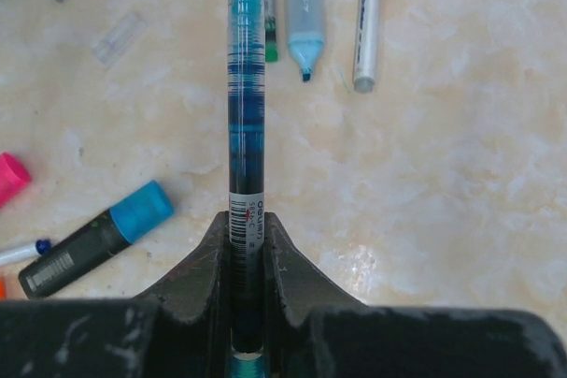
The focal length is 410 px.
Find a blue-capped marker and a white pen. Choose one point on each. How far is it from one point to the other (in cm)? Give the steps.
Blue-capped marker: pixel (138, 213), depth ≈ 24.4 cm
White pen: pixel (364, 73), depth ≈ 25.0 cm
Gap in the image plane ≈ 16.3 cm
Depth gap = 25.0 − 24.4 = 0.6 cm
Straight-line distance = √(gap in the image plane² + depth gap²) = √(16.3² + 0.6²) = 16.3 cm
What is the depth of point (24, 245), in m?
0.26
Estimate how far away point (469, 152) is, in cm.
25.0
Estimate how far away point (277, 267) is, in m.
0.09
